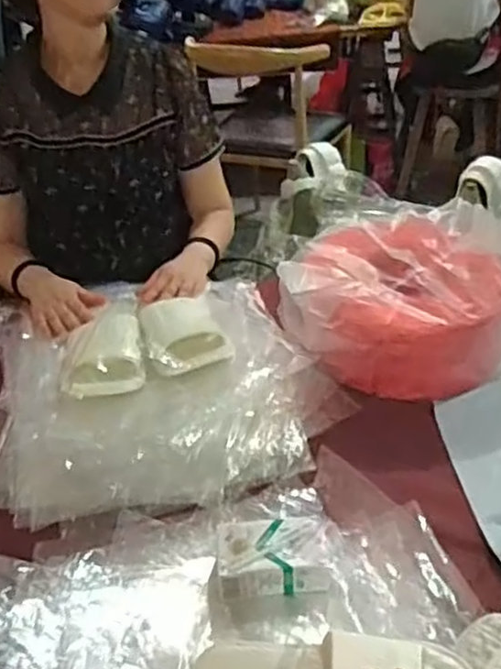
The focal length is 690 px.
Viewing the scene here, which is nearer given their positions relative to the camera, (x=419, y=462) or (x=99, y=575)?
(x=99, y=575)

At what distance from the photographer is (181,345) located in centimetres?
92.8

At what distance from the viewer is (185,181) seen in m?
1.256

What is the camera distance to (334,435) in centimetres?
81.2

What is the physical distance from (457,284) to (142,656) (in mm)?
557

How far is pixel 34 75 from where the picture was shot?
1124 millimetres

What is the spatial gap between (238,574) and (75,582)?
15.1 cm

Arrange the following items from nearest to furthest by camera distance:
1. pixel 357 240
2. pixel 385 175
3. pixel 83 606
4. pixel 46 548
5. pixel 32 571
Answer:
1. pixel 83 606
2. pixel 32 571
3. pixel 46 548
4. pixel 357 240
5. pixel 385 175

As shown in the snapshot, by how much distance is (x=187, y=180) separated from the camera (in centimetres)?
125.7

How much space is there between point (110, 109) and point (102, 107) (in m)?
0.013

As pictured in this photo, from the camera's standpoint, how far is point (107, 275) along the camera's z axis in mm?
1204

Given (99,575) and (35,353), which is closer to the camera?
(99,575)

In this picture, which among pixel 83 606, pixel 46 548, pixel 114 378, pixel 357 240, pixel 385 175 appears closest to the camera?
pixel 83 606

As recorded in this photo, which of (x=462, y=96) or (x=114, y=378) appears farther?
(x=462, y=96)

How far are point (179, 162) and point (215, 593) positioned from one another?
0.795 m

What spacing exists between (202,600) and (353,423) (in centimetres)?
28.9

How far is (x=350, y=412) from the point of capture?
84.5cm

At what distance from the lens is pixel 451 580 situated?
23.99 inches

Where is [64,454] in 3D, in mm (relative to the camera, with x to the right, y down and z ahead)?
(-211, 136, 780)

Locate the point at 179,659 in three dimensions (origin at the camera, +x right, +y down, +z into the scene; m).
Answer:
(-0.062, 0.280, 0.579)

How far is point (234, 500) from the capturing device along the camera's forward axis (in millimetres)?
751

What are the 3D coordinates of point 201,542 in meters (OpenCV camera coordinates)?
(-0.051, 0.214, 0.701)

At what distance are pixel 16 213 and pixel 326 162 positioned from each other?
0.612m
